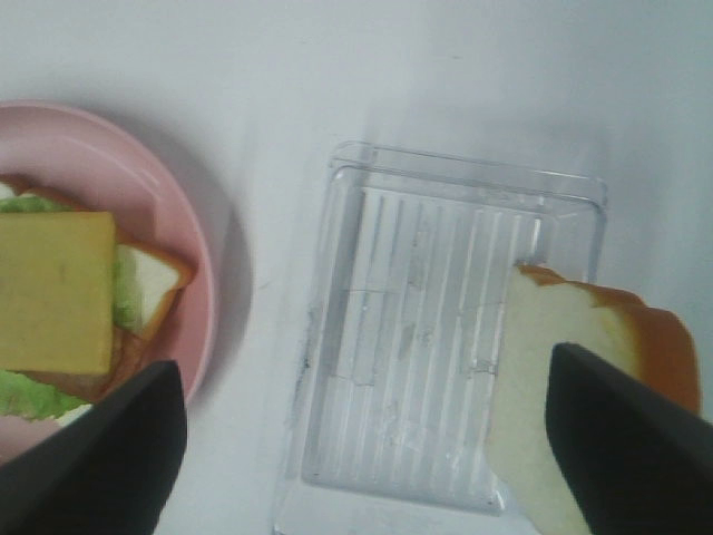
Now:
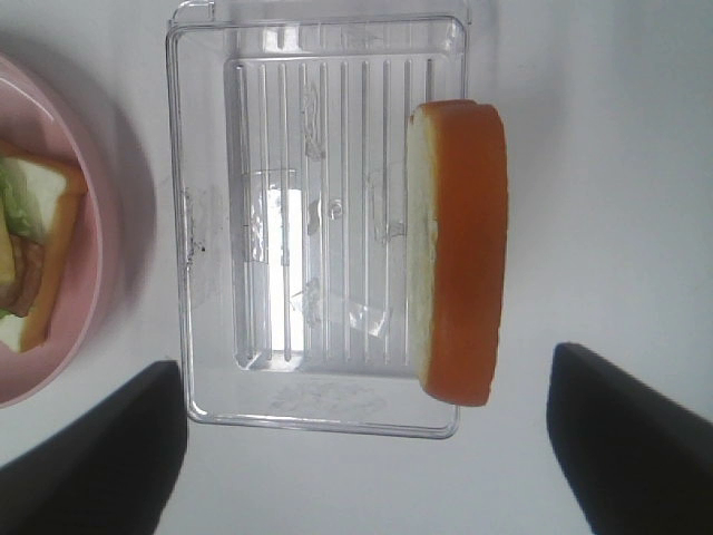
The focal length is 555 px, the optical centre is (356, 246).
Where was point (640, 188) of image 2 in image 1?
[704, 364]
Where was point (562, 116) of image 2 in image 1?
[646, 290]
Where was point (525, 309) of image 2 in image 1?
hidden
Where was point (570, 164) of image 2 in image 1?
hidden
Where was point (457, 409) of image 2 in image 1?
out of view
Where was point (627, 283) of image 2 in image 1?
hidden
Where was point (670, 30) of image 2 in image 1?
out of view
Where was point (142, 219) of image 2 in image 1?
[233, 318]
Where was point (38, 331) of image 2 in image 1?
hidden
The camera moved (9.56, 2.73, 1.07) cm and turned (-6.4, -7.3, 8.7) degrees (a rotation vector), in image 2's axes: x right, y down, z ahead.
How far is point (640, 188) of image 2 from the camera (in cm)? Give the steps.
Same point in image 1: (704, 364)
Lens distortion: small
Without the rotation = (704, 364) rotated by (6.4, 7.3, -8.7) degrees = (817, 245)
Disparity in x = 817 - 640 = 177 px
Pixels from centre = 817 - 356 = 461 px
Depth = (focal length · move right - pixels from centre · move ahead) / disparity = (555 · 9.56 - 461 · 1.07) / 177 = (5305.8 - 493.27) / 177 = 4812.53 / 177 = 27.2 cm
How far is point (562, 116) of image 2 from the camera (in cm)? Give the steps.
Same point in image 1: (646, 290)
Lens distortion: small
Without the rotation = (646, 290) rotated by (6.4, 7.3, -8.7) degrees = (742, 175)
Disparity in x = 742 - 562 = 180 px
Pixels from centre = 742 - 356 = 386 px
Depth = (focal length · move right - pixels from centre · move ahead) / disparity = (555 · 9.56 - 386 · 1.07) / 180 = (5305.8 - 413.02) / 180 = 4892.78 / 180 = 27.2 cm
